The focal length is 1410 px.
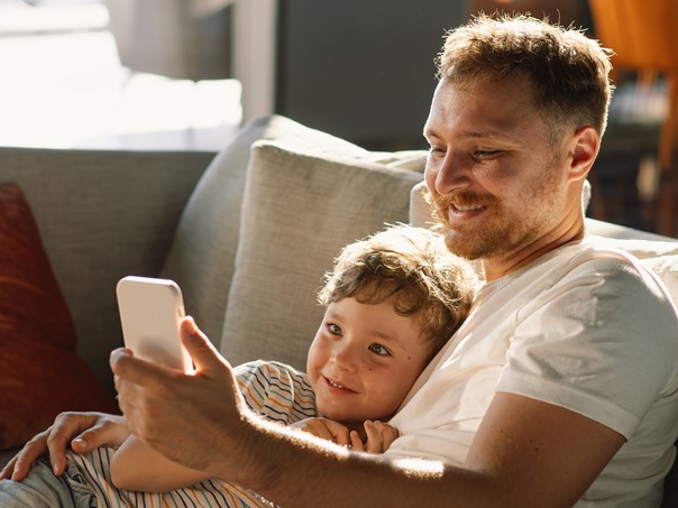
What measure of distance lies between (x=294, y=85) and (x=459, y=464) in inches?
176

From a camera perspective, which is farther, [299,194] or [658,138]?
[658,138]

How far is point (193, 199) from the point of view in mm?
2718

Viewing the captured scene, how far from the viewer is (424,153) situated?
2348 millimetres

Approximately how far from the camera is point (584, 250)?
62.8 inches

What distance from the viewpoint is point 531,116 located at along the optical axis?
5.43ft

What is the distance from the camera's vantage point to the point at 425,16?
6.08m

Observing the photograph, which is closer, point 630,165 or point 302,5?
point 302,5

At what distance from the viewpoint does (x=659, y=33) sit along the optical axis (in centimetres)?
654

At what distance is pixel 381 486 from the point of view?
4.50 feet

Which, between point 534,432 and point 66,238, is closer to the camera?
point 534,432

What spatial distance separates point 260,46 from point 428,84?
0.78 m

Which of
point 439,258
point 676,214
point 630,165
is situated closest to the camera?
point 439,258

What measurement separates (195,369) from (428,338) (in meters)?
0.46

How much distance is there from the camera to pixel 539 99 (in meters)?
1.66

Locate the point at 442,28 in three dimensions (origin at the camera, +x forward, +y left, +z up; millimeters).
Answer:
(6108, -448, 972)

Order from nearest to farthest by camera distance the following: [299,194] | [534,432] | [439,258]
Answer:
[534,432] → [439,258] → [299,194]

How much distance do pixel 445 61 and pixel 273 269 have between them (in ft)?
2.27

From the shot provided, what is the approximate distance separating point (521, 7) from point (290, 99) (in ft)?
5.56

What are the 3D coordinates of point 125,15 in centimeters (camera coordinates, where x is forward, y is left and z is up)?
(562, 84, 94)

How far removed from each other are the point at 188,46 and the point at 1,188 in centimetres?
323

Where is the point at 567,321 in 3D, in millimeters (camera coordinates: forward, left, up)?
(1463, -238, -70)

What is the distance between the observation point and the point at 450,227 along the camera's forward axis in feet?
5.60
